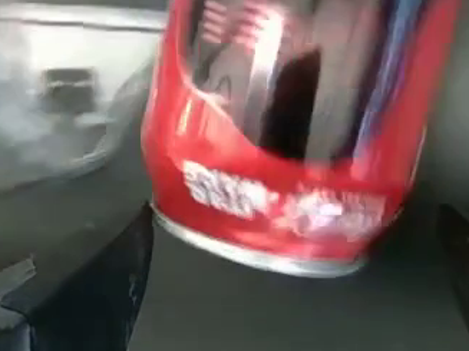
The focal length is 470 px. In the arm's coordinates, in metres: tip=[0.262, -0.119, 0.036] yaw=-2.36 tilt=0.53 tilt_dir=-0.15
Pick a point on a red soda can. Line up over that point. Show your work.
Red soda can: pixel (286, 98)
Where the gripper would land: (295, 224)
Offset right in the picture ≈ 0.003 m
Offset up in the picture ≈ 0.026 m
Picture right, in the arm's axes = (cos(yaw), sin(yaw)) = (cos(-2.36), sin(-2.36)) = (-0.710, -0.704)
Picture up, in the arm's axes = (-sin(yaw), cos(yaw)) = (0.704, -0.710)
Move = offset right · picture right + offset up · picture up = 0.003 · (-0.710, -0.704) + 0.026 · (0.704, -0.710) = (0.016, -0.021) m
Target = tip + move = (0.262, -0.119) + (0.016, -0.021) = (0.278, -0.140) m
Distance to move = √(0.016² + (-0.021)²) = 0.026 m
Lined up before the move (within 0.02 m)? 0.026 ≥ 0.02, so no
